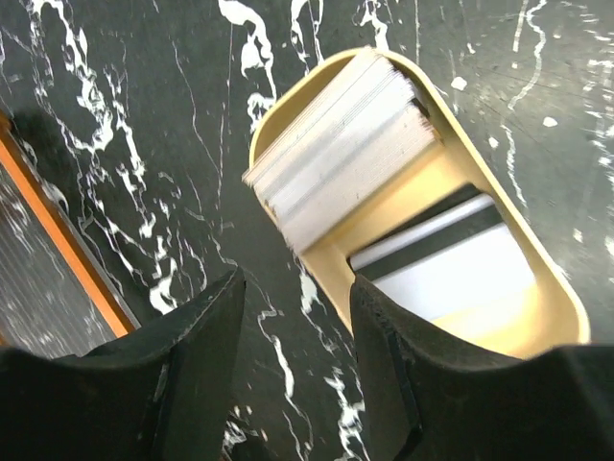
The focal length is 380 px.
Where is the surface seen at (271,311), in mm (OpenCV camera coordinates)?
(-21, 57, 271)

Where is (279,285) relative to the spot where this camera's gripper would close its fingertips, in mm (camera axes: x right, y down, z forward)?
(-12, 18, 114)

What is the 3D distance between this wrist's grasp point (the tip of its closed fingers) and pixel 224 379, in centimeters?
5.0

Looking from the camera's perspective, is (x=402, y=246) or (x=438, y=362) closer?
(x=438, y=362)

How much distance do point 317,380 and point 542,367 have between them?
25.4 centimetres

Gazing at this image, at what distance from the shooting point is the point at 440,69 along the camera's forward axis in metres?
0.199

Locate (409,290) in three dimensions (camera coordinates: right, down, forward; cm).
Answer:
(6.7, 3.5, 23.0)

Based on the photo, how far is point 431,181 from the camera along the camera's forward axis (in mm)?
213

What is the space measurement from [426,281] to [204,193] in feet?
0.526

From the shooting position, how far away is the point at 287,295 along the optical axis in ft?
0.865

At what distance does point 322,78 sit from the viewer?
187 mm

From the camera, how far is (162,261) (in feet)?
0.971

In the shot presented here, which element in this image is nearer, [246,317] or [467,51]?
[467,51]

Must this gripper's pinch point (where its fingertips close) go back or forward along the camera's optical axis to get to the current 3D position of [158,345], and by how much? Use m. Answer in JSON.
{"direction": "back", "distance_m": 0.071}

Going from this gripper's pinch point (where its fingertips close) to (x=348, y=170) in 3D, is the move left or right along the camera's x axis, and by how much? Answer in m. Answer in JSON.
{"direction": "right", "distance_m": 0.024}

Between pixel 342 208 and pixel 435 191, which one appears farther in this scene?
pixel 435 191

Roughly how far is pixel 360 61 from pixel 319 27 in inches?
2.74

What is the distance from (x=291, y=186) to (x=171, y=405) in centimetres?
12.9

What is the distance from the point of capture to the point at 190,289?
292mm

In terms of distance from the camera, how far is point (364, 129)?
0.550ft

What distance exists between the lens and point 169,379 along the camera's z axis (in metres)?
0.067

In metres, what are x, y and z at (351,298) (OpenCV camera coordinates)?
(0.019, 0.024, 0.139)

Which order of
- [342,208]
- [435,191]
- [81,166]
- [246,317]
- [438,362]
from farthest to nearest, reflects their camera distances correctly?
[81,166] > [246,317] > [435,191] > [342,208] > [438,362]

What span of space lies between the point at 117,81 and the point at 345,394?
279 mm

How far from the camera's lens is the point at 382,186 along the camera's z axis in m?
0.176

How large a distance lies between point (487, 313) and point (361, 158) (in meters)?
0.124

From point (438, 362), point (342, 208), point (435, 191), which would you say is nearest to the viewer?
point (438, 362)
